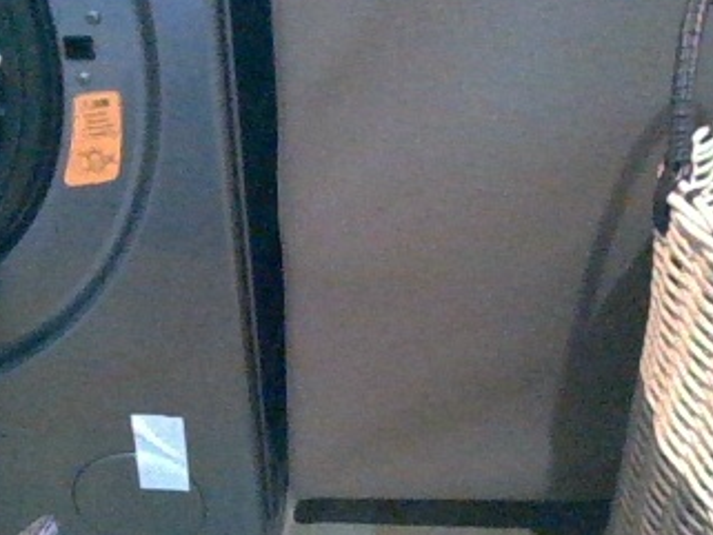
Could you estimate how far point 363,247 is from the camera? Its depth is about 23.5 in.
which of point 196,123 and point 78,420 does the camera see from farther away I think point 78,420.
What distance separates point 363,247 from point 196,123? Straight line: 5.3 in.
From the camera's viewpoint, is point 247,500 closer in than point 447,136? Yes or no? no
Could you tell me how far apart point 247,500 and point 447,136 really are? That's roughly 12.1 in.
